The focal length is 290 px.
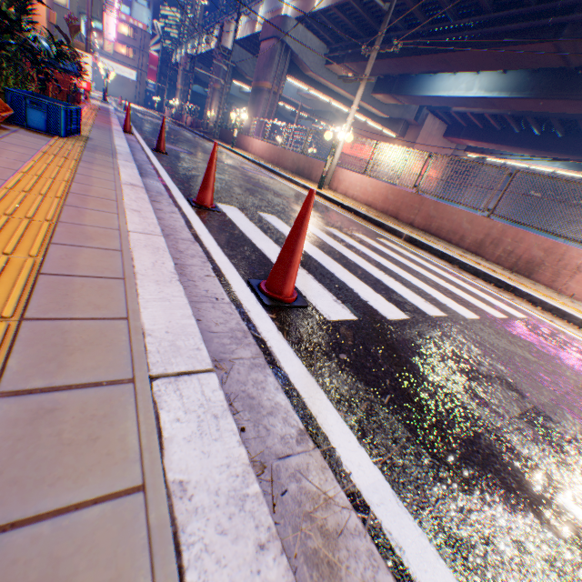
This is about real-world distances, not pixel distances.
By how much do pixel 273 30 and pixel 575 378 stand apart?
27981mm

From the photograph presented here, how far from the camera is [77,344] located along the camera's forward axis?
3.28 ft

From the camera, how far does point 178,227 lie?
116 inches

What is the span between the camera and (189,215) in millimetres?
3490

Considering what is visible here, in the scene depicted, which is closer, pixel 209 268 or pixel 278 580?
pixel 278 580

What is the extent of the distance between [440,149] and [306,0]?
2116 centimetres

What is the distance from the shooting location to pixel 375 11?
1669cm

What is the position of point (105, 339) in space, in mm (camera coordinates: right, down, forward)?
(-676, 177, 1058)

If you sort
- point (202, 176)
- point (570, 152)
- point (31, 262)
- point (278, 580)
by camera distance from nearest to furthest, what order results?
point (278, 580)
point (31, 262)
point (202, 176)
point (570, 152)

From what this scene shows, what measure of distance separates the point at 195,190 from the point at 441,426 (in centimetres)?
476

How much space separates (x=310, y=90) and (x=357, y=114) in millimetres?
5444

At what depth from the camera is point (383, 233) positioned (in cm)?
773

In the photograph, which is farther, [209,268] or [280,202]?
[280,202]

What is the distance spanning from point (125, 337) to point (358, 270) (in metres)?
3.10

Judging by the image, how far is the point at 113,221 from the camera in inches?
80.4

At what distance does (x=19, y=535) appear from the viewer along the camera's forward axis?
56cm

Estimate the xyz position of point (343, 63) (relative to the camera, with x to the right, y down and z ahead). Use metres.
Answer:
(3.85, -16.79, 21.45)

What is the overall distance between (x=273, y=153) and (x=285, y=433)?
61.7ft

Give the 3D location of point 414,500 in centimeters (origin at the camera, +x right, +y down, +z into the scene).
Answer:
(48, 81, 113)

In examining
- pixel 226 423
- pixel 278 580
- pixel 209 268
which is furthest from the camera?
pixel 209 268

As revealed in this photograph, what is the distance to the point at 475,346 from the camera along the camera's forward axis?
2.76 metres

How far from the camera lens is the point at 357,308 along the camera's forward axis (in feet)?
8.64

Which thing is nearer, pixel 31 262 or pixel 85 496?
pixel 85 496
